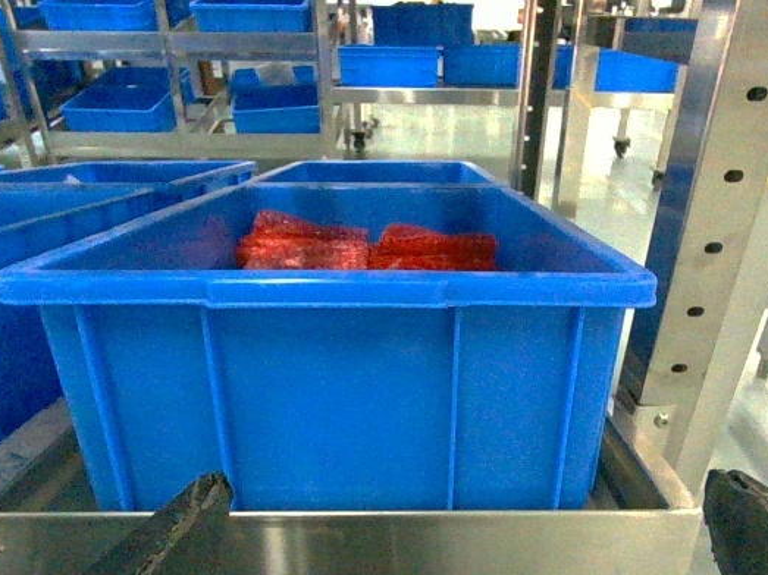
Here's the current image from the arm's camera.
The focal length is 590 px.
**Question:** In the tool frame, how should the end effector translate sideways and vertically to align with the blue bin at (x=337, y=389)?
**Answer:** Left 53 mm, down 107 mm.

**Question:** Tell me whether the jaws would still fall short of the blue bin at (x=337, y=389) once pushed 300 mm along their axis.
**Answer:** No.

